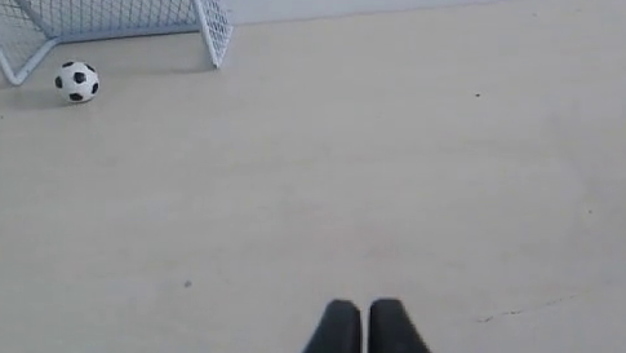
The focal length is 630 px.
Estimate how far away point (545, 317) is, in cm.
34.2
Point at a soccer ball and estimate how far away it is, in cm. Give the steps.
Pixel: (78, 80)
Endpoints: (76, 62), (76, 102)
Span in pixels = 102 - 62 = 40 px
Physical span ≈ 3.5 cm
Distance = focal length * physical span / span in pixels = 630 * 3.5 / 40 = 55.1 cm
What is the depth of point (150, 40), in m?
0.653
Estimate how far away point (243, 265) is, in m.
0.394
